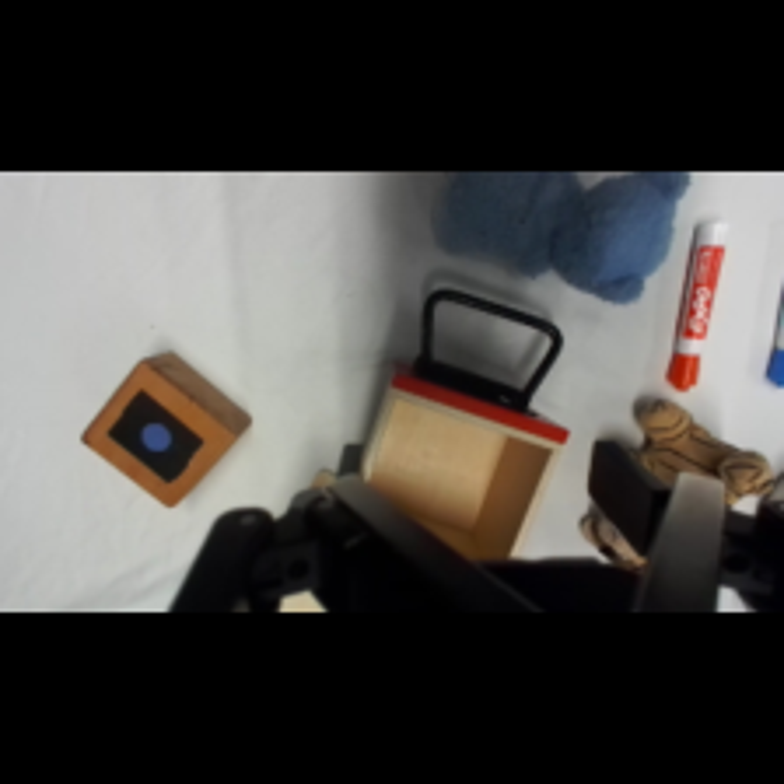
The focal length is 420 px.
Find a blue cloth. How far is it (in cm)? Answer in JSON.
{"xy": [607, 239], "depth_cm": 24.1}
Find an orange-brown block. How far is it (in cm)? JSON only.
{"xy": [166, 425], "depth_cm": 32.5}
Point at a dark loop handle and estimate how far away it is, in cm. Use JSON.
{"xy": [435, 372], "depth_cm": 32.8}
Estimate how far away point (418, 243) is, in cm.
32.3
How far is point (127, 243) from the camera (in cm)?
32.9
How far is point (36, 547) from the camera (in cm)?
39.5
